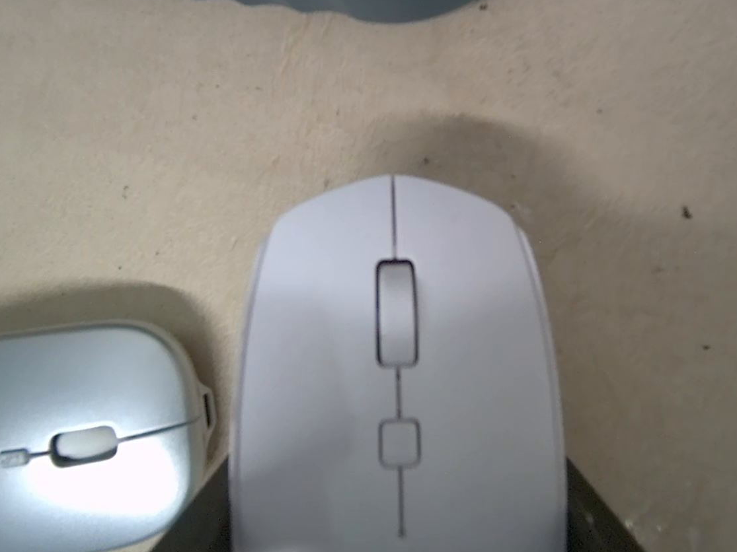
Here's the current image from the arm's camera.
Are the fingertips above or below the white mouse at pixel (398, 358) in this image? The fingertips appear below the white mouse at pixel (398, 358) in the image.
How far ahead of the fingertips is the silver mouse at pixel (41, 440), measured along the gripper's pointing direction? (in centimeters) 1.7 cm ahead.
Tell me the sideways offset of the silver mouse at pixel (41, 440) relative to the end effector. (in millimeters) About 94 mm left, I think.
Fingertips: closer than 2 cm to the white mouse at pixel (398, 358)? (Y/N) N.
